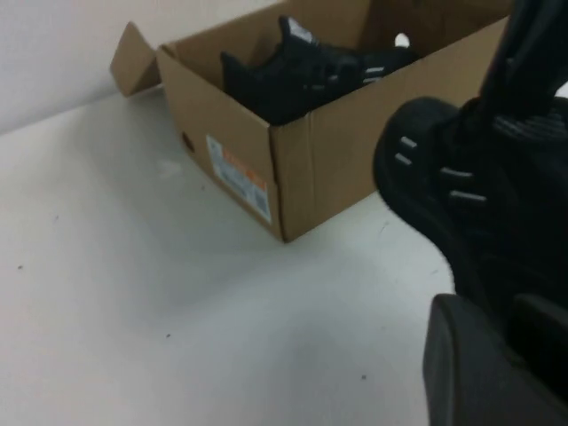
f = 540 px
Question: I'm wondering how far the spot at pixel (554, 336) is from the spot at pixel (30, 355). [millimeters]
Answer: roughly 443 millimeters

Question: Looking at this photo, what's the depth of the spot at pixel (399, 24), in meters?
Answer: roughly 0.690 meters

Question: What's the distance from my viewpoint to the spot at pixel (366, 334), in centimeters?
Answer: roughly 42.6 centimeters

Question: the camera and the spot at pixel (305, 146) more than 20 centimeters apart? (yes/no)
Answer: yes

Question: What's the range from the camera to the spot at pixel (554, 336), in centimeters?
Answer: roughly 9.0 centimeters

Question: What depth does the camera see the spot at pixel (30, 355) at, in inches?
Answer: roughly 17.5 inches

